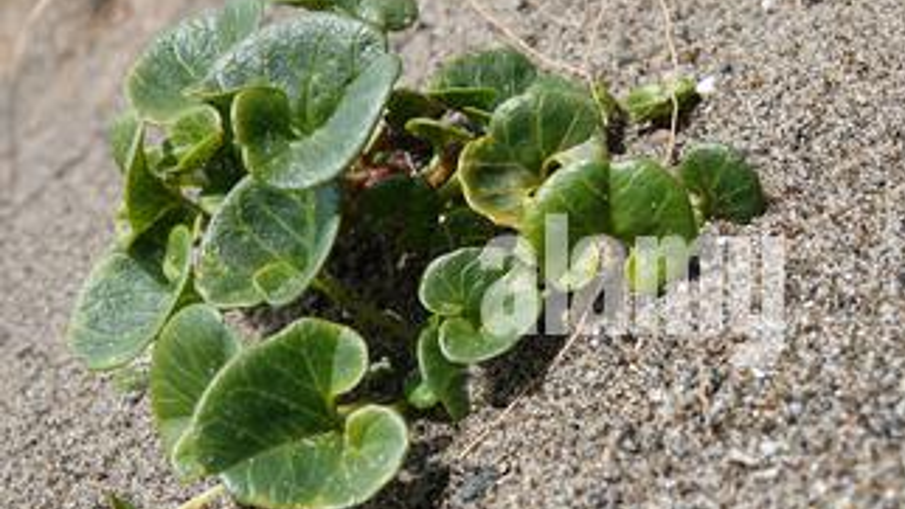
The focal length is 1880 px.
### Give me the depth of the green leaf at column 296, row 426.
I'd say 13.2 inches.

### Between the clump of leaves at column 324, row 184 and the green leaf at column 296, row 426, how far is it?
1.7 inches or so.

